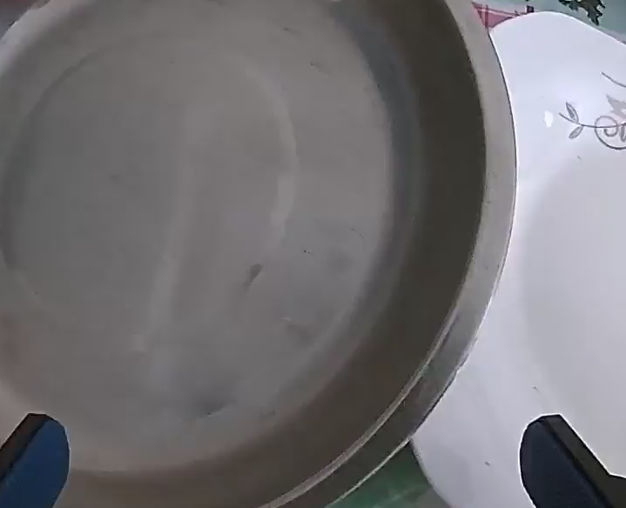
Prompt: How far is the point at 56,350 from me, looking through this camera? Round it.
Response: 16cm.

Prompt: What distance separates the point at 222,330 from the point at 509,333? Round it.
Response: Just about 9cm.

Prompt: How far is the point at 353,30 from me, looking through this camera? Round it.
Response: The depth is 16cm.

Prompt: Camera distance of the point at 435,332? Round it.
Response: Roughly 12cm.

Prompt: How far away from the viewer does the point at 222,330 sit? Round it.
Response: I'd say 15cm.

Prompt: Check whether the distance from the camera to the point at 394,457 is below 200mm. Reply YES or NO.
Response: YES

